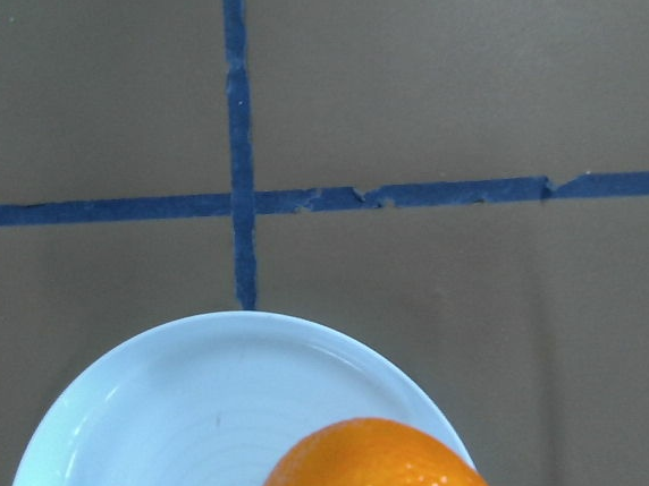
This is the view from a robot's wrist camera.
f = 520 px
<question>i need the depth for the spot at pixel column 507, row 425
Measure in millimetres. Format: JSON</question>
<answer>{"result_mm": 210}</answer>
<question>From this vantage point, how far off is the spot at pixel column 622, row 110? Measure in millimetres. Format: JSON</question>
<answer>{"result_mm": 213}</answer>
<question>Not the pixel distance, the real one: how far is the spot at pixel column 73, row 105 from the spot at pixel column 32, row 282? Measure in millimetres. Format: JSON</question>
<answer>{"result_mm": 80}</answer>
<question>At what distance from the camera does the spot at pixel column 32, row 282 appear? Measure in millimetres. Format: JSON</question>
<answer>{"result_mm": 231}</answer>
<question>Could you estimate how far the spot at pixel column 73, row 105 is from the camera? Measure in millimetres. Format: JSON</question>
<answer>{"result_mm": 234}</answer>
